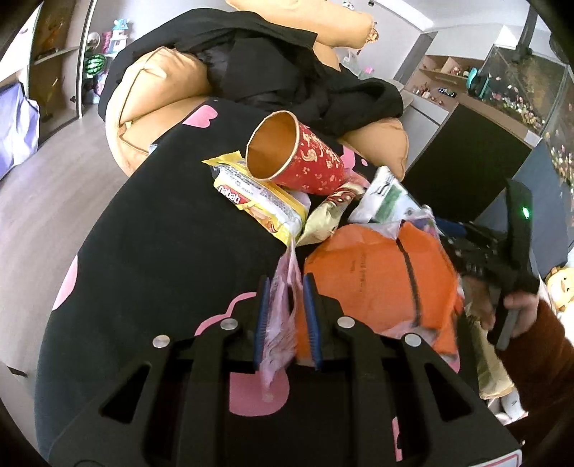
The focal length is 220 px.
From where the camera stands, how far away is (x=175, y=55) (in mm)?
307

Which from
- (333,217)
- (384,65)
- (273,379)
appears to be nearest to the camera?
(273,379)

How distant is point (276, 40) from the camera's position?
35.3 centimetres

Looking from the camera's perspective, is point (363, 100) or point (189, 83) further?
point (363, 100)

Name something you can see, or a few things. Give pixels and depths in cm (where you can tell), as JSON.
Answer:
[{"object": "yellow snack packet", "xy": [258, 201], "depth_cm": 18.8}, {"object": "pink wrapper", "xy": [283, 316]}, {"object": "orange wrapper", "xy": [376, 276]}, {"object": "black jacket", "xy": [287, 64], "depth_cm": 39.6}, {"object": "red paper cup", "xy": [297, 158], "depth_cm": 16.6}]

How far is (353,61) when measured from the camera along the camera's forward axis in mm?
1980

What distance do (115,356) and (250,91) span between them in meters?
0.48

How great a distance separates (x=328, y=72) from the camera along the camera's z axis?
1.711ft

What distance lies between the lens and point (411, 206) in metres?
0.22

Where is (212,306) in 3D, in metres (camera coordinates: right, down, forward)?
(-0.048, 0.050, 0.134)

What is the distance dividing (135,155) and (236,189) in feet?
0.87

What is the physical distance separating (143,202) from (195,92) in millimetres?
384

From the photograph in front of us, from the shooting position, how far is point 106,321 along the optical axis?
0.297ft

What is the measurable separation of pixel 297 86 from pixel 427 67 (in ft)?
11.27

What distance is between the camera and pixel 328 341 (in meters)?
0.07

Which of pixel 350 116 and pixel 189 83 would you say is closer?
pixel 189 83

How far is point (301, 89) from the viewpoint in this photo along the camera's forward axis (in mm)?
498

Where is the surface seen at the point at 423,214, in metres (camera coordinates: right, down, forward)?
(0.150, -0.017, 0.203)
